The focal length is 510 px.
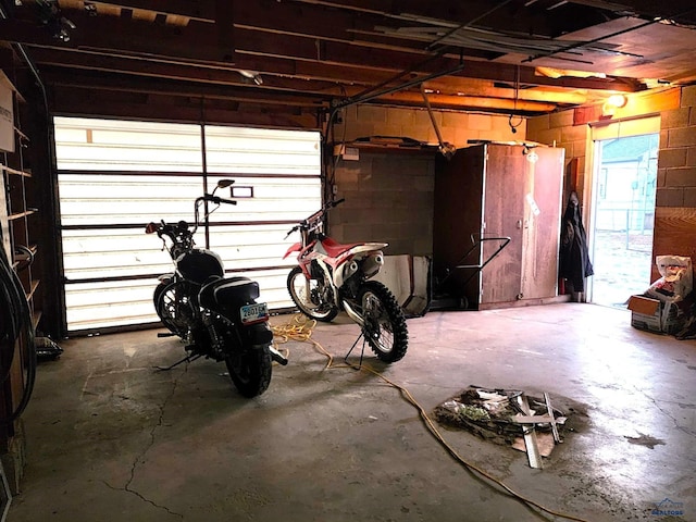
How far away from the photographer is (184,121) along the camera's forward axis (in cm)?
515

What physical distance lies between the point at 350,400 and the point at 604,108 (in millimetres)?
4787

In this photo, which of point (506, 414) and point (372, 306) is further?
point (372, 306)

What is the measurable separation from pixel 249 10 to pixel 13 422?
2715 mm

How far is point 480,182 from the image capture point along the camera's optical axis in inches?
227

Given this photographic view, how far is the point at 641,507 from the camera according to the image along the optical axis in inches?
81.9

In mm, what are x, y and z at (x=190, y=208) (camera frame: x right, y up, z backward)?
(-1664, 558, -5367)

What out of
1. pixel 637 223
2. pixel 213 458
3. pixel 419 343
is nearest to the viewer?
pixel 213 458

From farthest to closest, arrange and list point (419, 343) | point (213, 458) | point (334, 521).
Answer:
point (419, 343)
point (213, 458)
point (334, 521)

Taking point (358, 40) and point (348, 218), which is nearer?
point (358, 40)

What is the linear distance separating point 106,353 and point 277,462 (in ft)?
8.25

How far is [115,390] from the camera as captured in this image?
343 centimetres

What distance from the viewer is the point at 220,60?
3047 millimetres

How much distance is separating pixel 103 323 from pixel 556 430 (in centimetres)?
425

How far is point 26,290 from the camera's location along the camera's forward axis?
13.2 feet

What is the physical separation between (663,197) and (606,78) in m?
1.38

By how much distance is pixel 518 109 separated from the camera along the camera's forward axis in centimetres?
654

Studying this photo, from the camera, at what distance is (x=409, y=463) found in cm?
245

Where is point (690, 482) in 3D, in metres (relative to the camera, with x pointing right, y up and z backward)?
(1.53, -0.99, -2.27)

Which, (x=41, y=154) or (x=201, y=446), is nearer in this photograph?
(x=201, y=446)

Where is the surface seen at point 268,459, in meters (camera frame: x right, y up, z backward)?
(-0.39, -0.97, -2.49)

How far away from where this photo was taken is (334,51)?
4.18m

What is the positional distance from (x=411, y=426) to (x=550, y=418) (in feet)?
2.59
